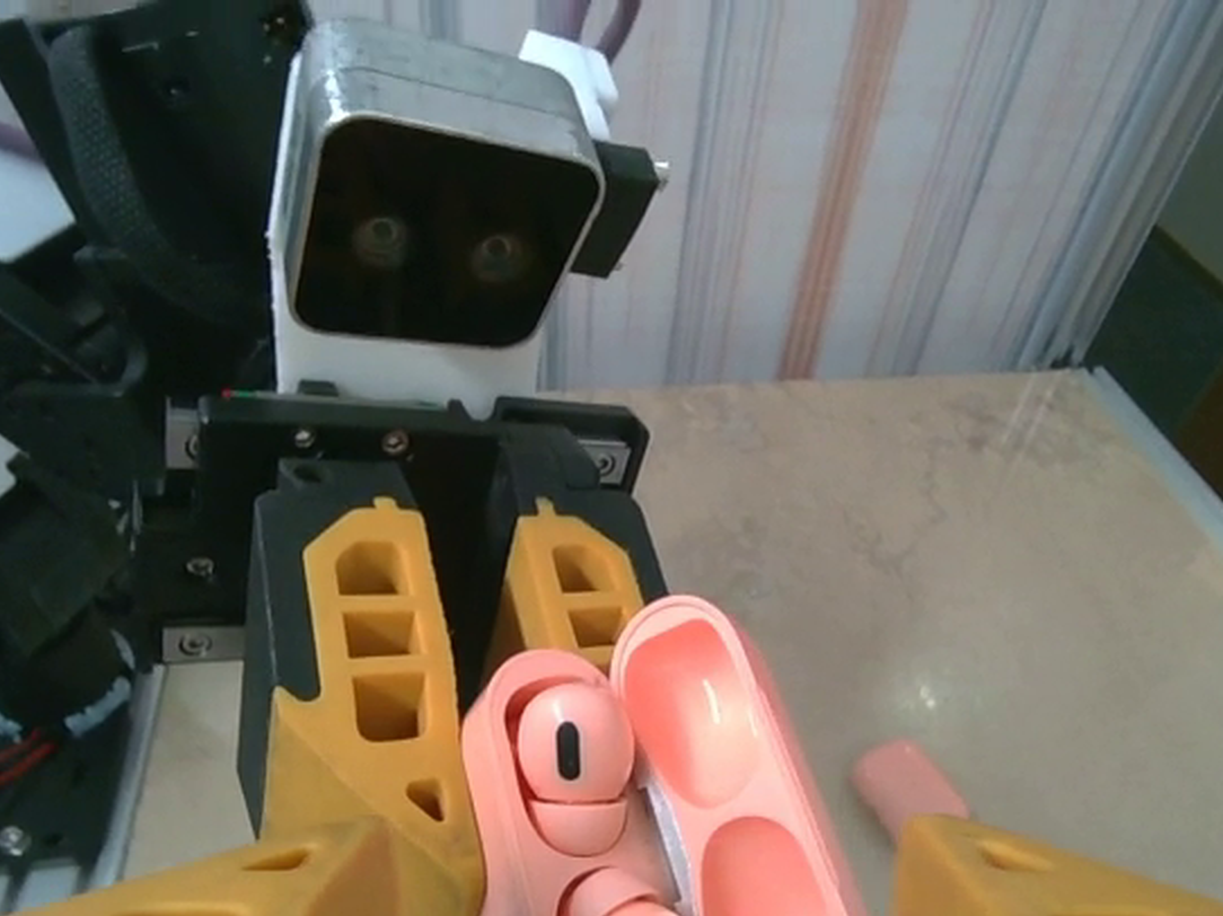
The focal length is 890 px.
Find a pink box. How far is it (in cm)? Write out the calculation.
Position in the image: (910, 786)
Edges: (874, 814), (937, 770)
Size in pixels = √((937 − 874)² + (814 − 770)²) = 77 px
True size ≈ 4.2 cm
Distance from the camera = focal length × true size / size in pixels = 890 × 4.2 / 77 = 48.5 cm
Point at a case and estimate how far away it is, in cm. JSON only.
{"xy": [515, 903], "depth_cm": 11.0}
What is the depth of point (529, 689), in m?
0.123
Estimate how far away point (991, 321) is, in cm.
81.7
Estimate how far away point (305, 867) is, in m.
0.079
